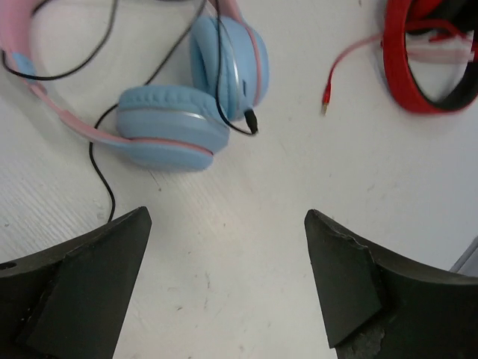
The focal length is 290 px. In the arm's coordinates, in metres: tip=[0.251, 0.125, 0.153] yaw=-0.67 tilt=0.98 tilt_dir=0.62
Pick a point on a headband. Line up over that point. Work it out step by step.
Headband: pixel (405, 90)
Spot straight below the gripper: (176, 205)
Error right in the picture ≈ 0.264 m
Error up in the picture ≈ 0.138 m
Picture right, in the arm's axes = (cos(yaw), sin(yaw)) = (cos(-0.67), sin(-0.67)) = (0.784, -0.621)
Picture up, in the arm's axes = (-sin(yaw), cos(yaw)) = (0.621, 0.784)
Move = error right · picture right + error up · picture up = 0.264 · (0.784, -0.621) + 0.138 · (0.621, 0.784) = (0.293, -0.056) m
Target = tip + move = (0.251, 0.125) + (0.293, -0.056) = (0.544, 0.069) m
Length of the move = √(0.293² + (-0.056)²) = 0.298 m
Lined up to begin with (within 0.02 m)? 0.298 ≥ 0.02, so no
